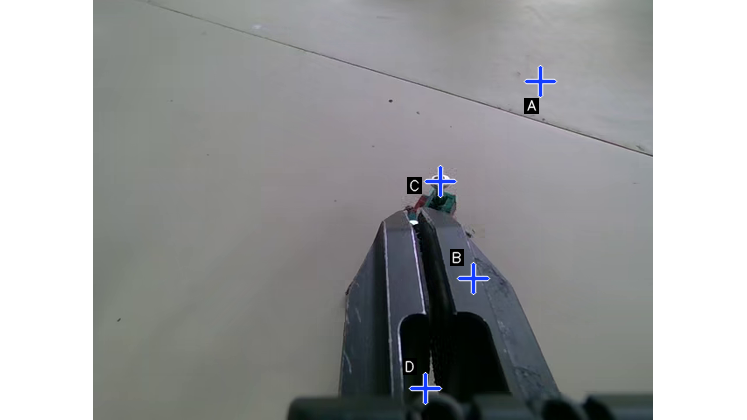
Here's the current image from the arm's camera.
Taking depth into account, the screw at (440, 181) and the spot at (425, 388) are 2.1 inches apart.
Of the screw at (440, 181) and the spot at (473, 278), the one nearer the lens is the spot at (473, 278).
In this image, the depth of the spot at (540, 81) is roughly 6.7 inches.
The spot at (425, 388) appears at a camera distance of 2.5 inches.
